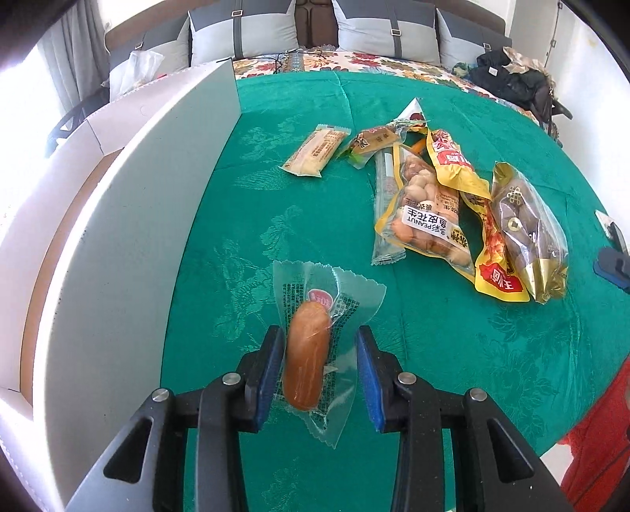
Which is farther from the spot the photo was taken from, point column 352, row 166 or point column 261, row 81?
point column 261, row 81
How far from the camera would you say point column 265, row 197 is in centimetres?
21.1
Order point column 406, row 80 and point column 225, row 239 by distance to the camera: which is closest?
point column 225, row 239
Find the distance between point column 222, row 241 and the camera. Answer in centimetres.
18.9
how far is point column 265, row 197 from point column 261, row 81 in real life
Answer in centimetres.
37.3
Looking at this photo, what's the depth of point column 158, row 334 in centimetres?
13.8
How much is the distance from point column 222, row 241 to point column 158, row 334 in centimetres?
9.1
